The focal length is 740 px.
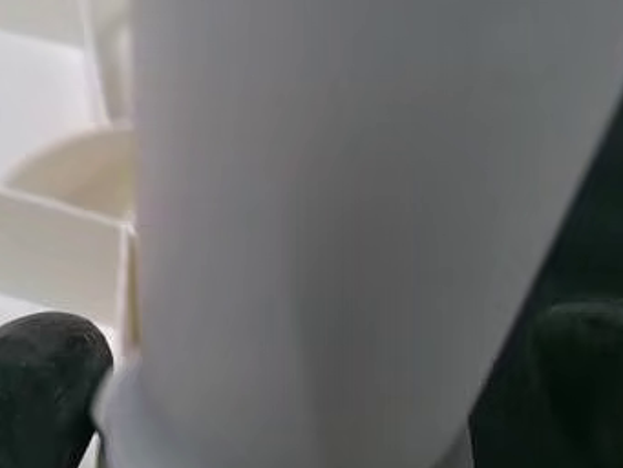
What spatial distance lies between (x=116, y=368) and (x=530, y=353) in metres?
0.05

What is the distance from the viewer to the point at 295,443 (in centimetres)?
6.4

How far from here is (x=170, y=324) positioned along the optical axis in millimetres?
66

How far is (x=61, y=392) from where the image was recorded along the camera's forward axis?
2.96 inches

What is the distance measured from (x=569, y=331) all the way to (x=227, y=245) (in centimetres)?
5.1

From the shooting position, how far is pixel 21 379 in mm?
71

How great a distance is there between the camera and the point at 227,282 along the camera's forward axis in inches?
2.27

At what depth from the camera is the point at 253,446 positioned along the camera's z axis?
0.216 feet

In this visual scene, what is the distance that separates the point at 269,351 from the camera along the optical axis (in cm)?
6.0

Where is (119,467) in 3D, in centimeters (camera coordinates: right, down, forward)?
(-2.1, 2.5, 7.7)

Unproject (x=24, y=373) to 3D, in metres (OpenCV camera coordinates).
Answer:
(-0.029, 0.014, 0.072)

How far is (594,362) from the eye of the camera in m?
0.08

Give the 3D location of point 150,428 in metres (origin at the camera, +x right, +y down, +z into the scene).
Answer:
(-0.017, 0.020, 0.075)

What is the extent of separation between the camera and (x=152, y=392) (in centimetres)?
7.4
